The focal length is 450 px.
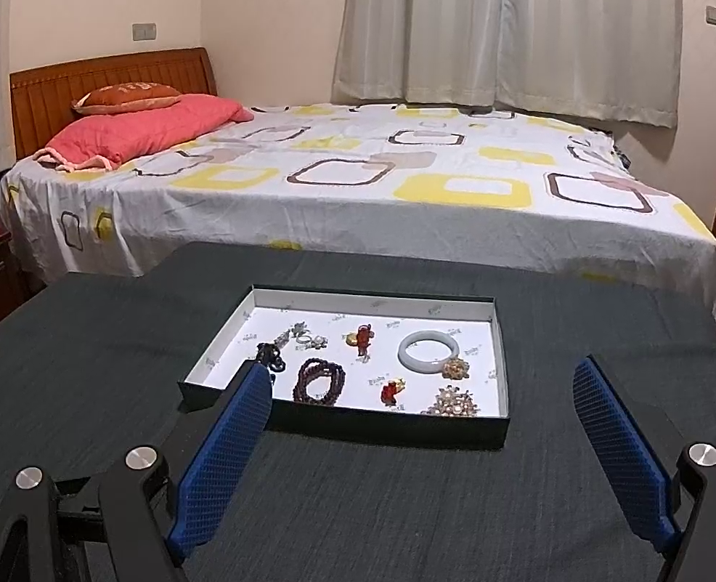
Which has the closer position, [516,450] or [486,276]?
[516,450]

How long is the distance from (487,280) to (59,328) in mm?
677

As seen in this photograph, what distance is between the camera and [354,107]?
6.682ft

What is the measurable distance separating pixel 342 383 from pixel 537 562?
264 mm

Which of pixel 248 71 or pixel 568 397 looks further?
pixel 248 71

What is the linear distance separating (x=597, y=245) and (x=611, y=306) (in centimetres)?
14.5

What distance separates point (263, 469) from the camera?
0.374m

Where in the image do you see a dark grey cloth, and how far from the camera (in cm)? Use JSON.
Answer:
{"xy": [388, 546], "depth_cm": 30.1}

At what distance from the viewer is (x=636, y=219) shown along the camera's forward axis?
2.184ft

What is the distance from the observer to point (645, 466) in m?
0.067

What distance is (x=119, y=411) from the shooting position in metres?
0.431

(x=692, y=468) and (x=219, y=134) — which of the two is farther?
(x=219, y=134)

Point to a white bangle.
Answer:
[430,350]

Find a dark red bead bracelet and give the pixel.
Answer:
[319, 381]

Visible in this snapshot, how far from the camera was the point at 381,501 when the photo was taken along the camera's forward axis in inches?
13.37

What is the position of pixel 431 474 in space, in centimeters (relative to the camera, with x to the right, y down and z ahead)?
(5.9, 16.0, 36.1)

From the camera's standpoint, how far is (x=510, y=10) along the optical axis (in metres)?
1.609

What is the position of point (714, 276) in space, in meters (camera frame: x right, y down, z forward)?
(0.625, -0.010, 0.603)

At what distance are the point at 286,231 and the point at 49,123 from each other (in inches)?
51.30

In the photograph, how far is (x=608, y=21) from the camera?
1.455m

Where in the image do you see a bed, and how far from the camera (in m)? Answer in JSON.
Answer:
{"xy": [345, 197], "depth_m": 0.808}

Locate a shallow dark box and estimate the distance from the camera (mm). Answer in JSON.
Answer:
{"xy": [345, 426], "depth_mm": 401}
